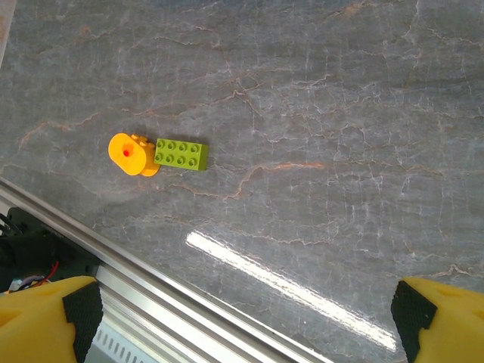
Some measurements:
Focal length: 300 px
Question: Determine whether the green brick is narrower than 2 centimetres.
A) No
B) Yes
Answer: A) No

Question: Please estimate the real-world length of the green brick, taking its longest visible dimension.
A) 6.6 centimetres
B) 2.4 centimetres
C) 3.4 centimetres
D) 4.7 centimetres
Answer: A) 6.6 centimetres

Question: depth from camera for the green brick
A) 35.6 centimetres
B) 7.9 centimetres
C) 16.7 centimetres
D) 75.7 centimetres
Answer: A) 35.6 centimetres

